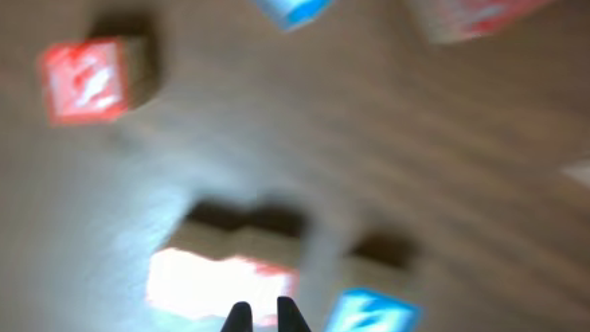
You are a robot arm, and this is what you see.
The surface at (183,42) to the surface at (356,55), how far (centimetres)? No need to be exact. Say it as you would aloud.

Eight centimetres.

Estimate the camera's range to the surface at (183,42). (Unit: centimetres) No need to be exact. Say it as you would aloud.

Nineteen centimetres.

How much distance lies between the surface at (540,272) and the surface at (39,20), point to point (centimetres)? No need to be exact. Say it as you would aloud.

Twenty-six centimetres.

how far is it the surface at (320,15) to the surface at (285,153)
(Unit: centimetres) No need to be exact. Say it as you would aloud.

Six centimetres.

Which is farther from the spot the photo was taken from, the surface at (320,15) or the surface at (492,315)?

The surface at (492,315).

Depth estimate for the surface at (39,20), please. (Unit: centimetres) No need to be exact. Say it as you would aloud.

Nineteen centimetres.

